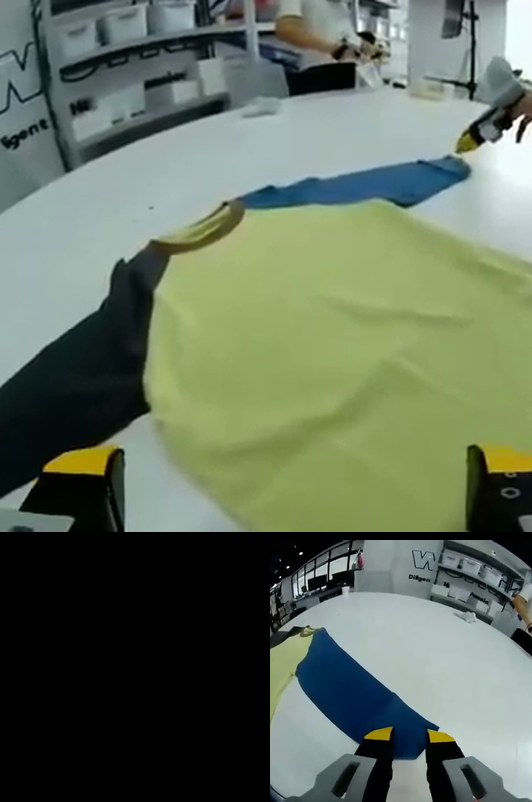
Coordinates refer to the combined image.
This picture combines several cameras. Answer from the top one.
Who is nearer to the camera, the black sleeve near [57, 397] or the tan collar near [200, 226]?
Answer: The black sleeve, it seems.
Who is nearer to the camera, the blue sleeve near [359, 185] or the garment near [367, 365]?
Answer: The garment, it seems.
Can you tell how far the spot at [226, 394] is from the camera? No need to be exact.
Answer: Close to 21 cm.
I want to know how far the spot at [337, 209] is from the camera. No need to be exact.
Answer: 39 cm from the camera.
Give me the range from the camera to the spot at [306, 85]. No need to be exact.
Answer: 154 cm or so.
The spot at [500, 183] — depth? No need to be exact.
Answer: Depth: 46 cm.
